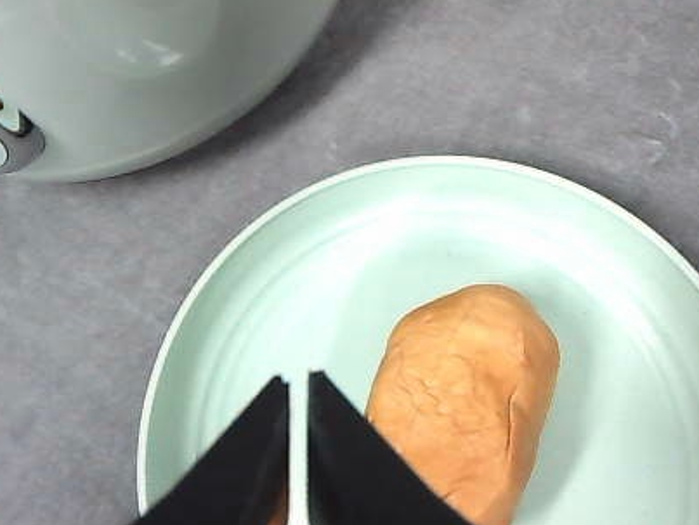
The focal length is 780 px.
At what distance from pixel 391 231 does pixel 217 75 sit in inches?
3.46

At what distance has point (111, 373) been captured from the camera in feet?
1.020

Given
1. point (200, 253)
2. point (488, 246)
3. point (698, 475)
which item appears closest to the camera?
point (698, 475)

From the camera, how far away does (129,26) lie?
24.1 cm

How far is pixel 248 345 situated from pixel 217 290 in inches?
0.99

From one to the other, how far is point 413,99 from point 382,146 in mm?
25

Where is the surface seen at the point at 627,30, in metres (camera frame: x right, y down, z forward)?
(0.112, -0.094, 0.321)

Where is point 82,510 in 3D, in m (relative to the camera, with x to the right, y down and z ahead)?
(-0.100, 0.093, 0.295)

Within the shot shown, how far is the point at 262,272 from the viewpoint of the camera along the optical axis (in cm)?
29.8

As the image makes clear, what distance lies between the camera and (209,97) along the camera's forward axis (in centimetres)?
28.8

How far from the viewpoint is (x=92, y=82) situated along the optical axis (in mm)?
255

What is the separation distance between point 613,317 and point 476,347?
0.071 m

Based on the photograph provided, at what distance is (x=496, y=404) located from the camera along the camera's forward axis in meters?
0.227

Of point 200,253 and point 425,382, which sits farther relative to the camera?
point 200,253

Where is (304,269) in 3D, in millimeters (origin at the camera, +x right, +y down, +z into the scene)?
(-17, 3, 302)

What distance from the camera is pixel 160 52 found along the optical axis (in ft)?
0.841

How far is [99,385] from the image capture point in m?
0.310

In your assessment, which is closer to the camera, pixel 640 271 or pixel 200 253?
pixel 640 271

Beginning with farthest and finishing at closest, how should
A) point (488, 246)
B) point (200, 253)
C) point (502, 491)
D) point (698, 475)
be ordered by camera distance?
1. point (200, 253)
2. point (488, 246)
3. point (698, 475)
4. point (502, 491)

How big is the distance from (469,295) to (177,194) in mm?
145

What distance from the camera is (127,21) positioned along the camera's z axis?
0.785 feet

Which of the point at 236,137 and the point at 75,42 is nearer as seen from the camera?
the point at 75,42

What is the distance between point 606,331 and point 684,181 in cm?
6.6
